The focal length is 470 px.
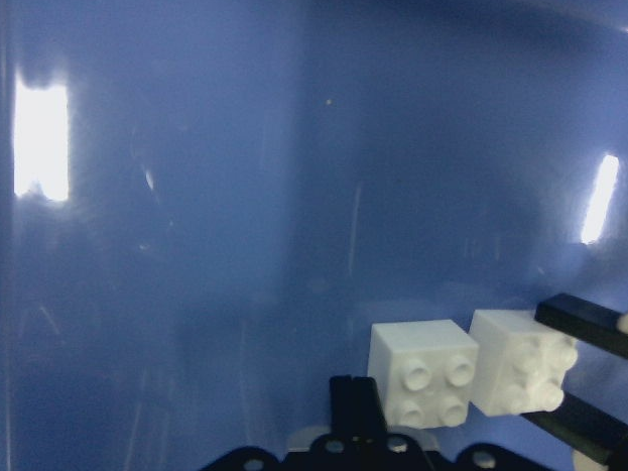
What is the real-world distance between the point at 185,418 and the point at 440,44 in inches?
5.84

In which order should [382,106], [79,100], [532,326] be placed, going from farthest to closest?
[532,326] > [382,106] > [79,100]

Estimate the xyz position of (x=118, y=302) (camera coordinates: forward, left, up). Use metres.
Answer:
(0.144, 0.060, -0.020)

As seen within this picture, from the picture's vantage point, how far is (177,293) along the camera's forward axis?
14.8 centimetres

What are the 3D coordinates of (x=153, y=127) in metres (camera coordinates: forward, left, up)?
(0.132, 0.045, 0.030)

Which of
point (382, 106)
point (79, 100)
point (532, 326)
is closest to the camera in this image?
point (79, 100)

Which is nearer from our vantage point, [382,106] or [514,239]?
[382,106]

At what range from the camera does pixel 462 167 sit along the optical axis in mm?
158

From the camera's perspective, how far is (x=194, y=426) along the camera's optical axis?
163 mm

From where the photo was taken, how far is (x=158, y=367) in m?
0.153

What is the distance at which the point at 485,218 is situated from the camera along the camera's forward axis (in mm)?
166

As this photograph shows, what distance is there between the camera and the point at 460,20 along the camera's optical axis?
5.66 inches

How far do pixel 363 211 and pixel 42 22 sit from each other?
10.3 cm

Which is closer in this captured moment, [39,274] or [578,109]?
[39,274]

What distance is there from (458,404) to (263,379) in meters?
0.067

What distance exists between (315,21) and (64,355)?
0.126m

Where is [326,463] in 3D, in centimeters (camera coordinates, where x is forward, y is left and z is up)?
(10.7, -0.3, -5.2)

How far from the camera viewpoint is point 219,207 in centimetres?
14.3

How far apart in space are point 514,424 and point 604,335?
0.068 m

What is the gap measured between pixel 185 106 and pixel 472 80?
0.090 meters

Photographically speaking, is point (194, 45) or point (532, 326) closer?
point (194, 45)

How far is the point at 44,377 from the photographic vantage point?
14.5 centimetres

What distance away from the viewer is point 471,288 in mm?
173
